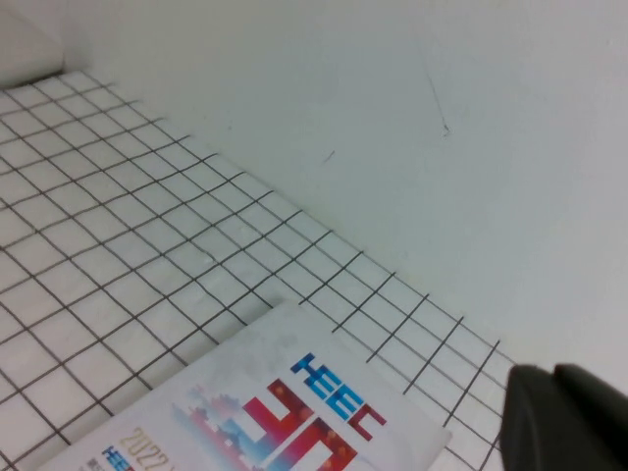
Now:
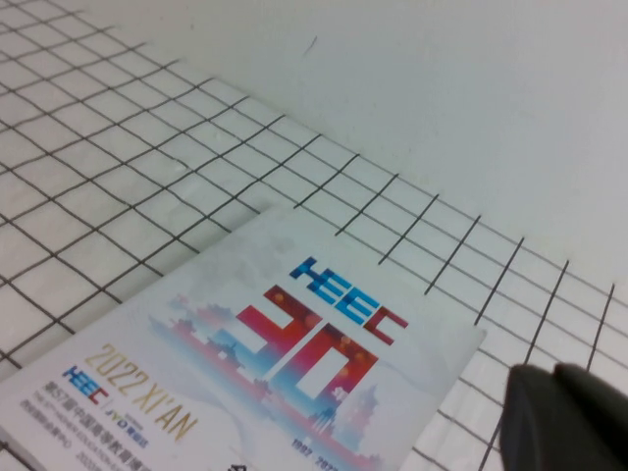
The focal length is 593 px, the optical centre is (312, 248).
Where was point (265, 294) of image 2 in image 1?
[268, 387]
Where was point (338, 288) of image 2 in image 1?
[330, 384]
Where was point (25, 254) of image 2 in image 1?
[77, 338]
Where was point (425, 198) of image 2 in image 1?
[416, 298]
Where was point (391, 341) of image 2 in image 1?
[369, 437]
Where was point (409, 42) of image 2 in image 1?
[411, 171]
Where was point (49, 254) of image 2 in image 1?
[96, 339]
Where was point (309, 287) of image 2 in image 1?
[306, 381]
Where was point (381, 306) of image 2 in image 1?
[364, 403]
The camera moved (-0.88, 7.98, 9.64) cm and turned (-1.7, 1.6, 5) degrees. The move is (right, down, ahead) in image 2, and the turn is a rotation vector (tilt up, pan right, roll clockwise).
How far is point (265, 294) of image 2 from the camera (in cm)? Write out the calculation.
Match in image 1: (268, 387)
Lens distortion: small
Corrected for the turn = (268, 387) rotated by (1.7, -1.6, -5) degrees = (263, 373)
Disparity in y = 373 - 294 = 79 px
Pixels from centre = 373 - 248 = 125 px
Depth = (focal length * move down - pixels from centre * move ahead) / disparity = (593 * 7.98 - 125 * 9.64) / 79 = (4732.14 - 1205) / 79 = 3527.14 / 79 = 44.6 cm
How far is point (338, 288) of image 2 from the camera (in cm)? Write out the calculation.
Match in image 1: (330, 384)
Lens distortion: small
Corrected for the turn = (330, 384) rotated by (1.7, -1.6, -5) degrees = (324, 364)
Disparity in y = 364 - 288 = 76 px
Pixels from centre = 364 - 248 = 116 px
Depth = (focal length * move down - pixels from centre * move ahead) / disparity = (593 * 7.98 - 116 * 9.64) / 76 = (4732.14 - 1118.24) / 76 = 3613.9 / 76 = 47.6 cm
